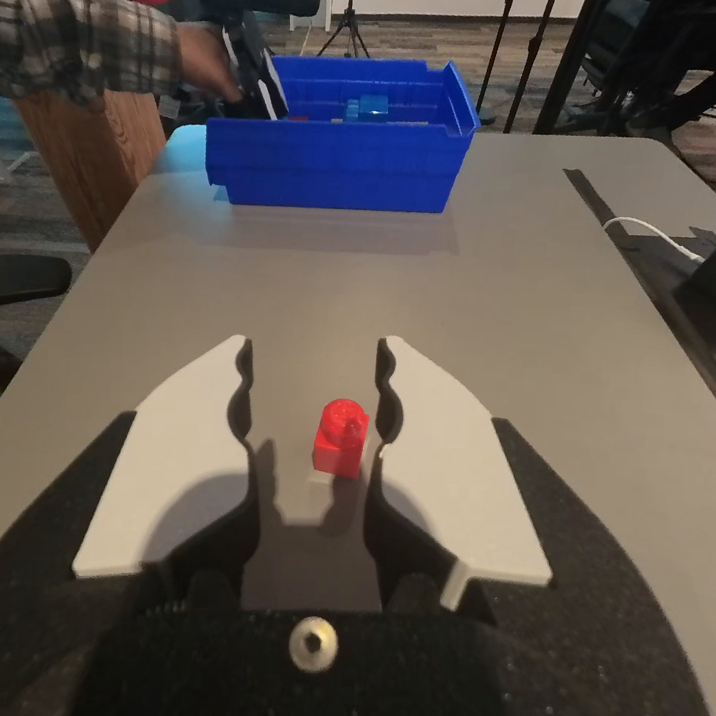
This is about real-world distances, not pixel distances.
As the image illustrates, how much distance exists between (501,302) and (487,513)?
36.8 cm

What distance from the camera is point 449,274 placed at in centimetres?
43.4

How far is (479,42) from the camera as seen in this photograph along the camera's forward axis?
3879 millimetres

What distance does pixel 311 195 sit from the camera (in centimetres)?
48.3

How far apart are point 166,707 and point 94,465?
0.047 meters

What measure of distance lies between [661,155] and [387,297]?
53.7 centimetres

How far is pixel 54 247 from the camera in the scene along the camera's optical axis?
1.540m

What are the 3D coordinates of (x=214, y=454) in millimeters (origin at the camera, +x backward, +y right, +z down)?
(-78, -30, 20)

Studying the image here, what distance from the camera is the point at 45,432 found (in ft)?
0.901

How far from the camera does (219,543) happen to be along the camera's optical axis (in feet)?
0.210

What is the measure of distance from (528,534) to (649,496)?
0.289 m

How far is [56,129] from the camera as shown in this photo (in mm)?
635

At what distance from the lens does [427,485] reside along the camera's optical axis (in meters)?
0.076

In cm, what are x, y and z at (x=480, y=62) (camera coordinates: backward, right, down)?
(-352.2, 97.5, -243.9)

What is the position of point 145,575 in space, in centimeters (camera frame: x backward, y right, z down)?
(-5.6, -3.3, 3.3)

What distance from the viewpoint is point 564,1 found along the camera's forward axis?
4222mm

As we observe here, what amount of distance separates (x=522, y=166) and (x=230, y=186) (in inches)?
16.19
